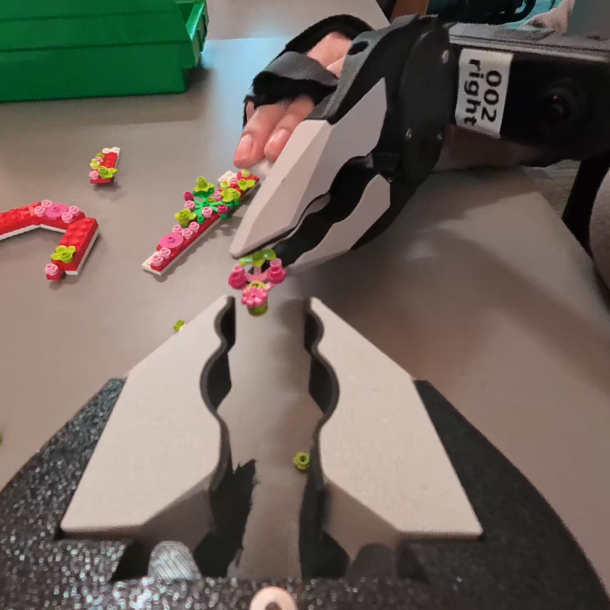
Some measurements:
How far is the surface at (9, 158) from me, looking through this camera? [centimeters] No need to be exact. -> It's about 36 cm away.
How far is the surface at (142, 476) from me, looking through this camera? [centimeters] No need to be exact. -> It's about 7 cm away.
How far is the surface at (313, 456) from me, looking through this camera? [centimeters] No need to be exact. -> It's about 7 cm away.
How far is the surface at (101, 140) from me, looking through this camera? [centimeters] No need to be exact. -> It's about 39 cm away.
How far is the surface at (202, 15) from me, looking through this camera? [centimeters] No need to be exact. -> It's about 54 cm away.
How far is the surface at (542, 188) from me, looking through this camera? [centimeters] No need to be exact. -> It's about 35 cm away.
